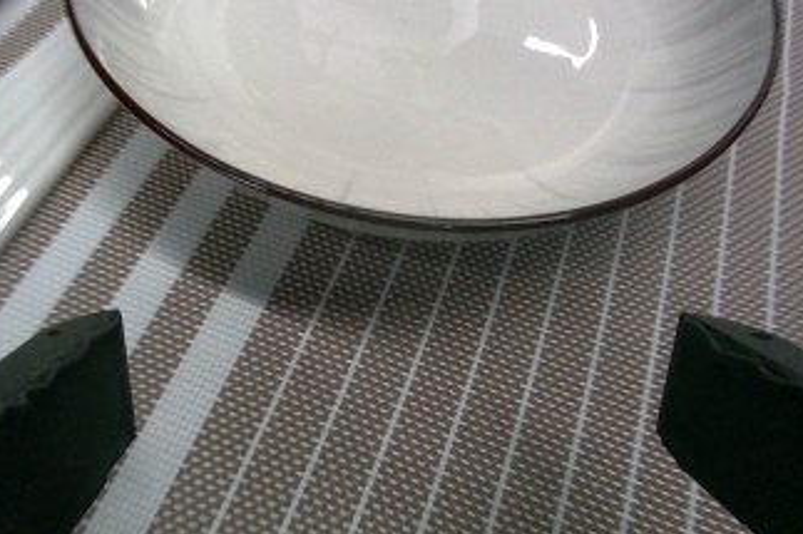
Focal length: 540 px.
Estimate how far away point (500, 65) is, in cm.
15.6
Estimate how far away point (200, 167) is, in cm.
14.4
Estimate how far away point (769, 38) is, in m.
0.129
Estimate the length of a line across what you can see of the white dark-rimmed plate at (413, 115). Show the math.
Physical span: about 13.1 cm
Opposite edges: (137, 115), (752, 115)
Span in the image = 752 - 137 = 615 px
